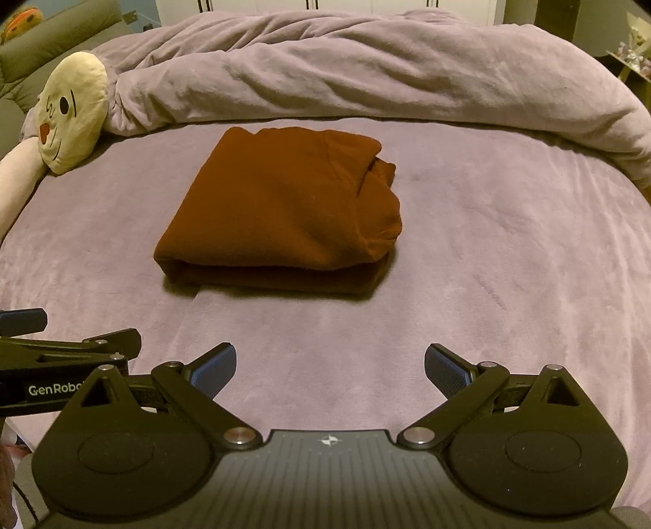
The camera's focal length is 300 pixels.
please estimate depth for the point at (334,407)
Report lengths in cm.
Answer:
Approx. 21.4 centimetres
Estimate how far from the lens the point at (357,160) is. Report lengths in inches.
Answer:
Approx. 12.0 inches
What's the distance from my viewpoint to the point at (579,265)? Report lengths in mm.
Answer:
Approx. 268 millimetres
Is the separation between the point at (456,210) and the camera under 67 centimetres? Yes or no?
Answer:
Yes
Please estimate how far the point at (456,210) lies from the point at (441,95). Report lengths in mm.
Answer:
Approx. 238 millimetres
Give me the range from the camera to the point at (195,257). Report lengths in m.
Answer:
Approx. 0.256 metres
